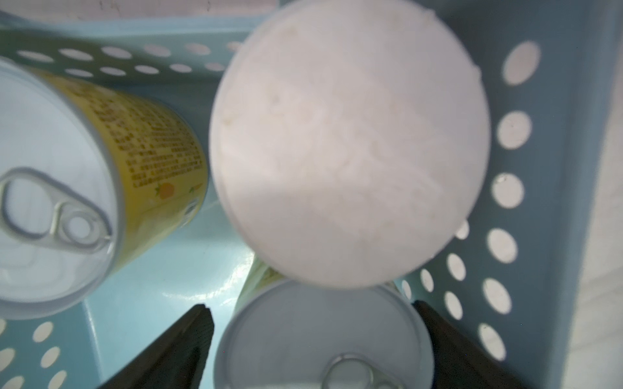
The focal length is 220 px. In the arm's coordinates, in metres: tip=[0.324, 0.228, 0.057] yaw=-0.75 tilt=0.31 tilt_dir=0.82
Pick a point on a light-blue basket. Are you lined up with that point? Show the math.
Light-blue basket: at (193, 269)
Where the gripper would land: (309, 314)
Gap right in the image: about -0.071 m
Gap up in the image: about 0.000 m
Image right, in the arm's axes = (cos(yaw), sin(yaw)) = (cos(-0.75), sin(-0.75)) = (0.732, -0.682)
Image up, in the arm's axes = (-sin(yaw), cos(yaw)) = (0.682, 0.732)
Move = gap right * image right + gap up * image up = -0.071 * (0.732, -0.682) + 0.000 * (0.682, 0.732) = (-0.052, 0.048) m
Goal = tip + move = (0.324, 0.228) + (-0.052, 0.048) = (0.272, 0.276) m
Distance to move = sqrt((-0.052)^2 + 0.048^2) = 0.071 m
Lined up (within 0.02 m)? 0.071 >= 0.02, so no
